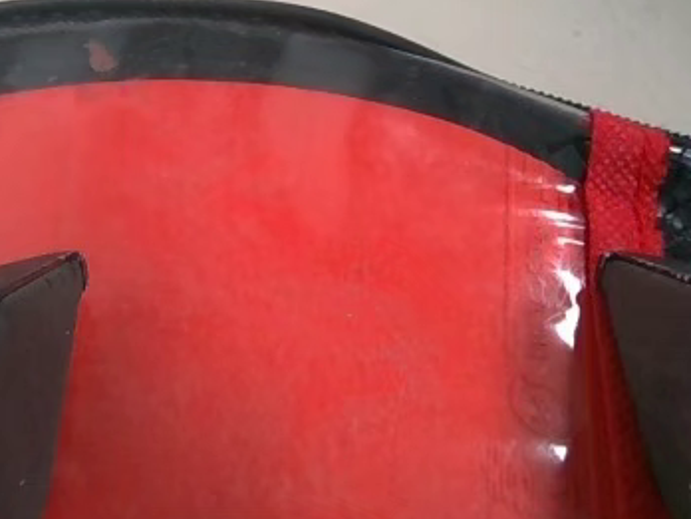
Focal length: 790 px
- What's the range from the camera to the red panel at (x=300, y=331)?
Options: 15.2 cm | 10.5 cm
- 10.5 cm
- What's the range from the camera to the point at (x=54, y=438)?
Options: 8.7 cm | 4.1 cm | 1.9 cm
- 8.7 cm
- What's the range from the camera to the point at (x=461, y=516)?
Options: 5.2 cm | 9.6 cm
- 9.6 cm
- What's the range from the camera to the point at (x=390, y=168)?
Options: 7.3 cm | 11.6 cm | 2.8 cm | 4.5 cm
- 11.6 cm
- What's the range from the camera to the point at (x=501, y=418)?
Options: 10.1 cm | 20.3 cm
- 10.1 cm
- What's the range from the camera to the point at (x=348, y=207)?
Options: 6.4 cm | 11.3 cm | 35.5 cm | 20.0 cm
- 11.3 cm
